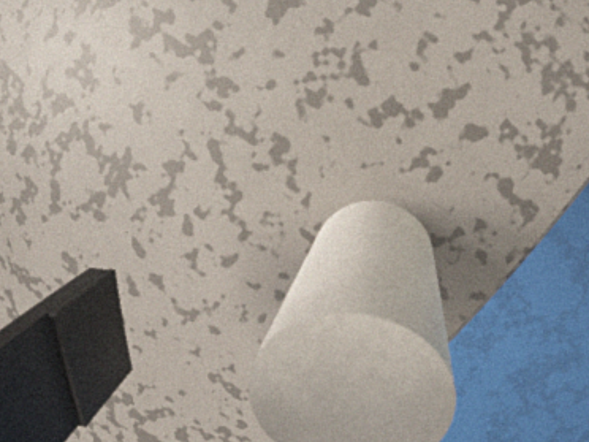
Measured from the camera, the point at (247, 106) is 0.111 m away.
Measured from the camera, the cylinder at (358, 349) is 0.061 m away.
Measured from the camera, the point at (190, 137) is 0.117 m away.
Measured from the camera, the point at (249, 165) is 0.115 m away.
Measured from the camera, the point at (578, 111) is 0.095 m away.
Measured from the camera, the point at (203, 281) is 0.127 m away.
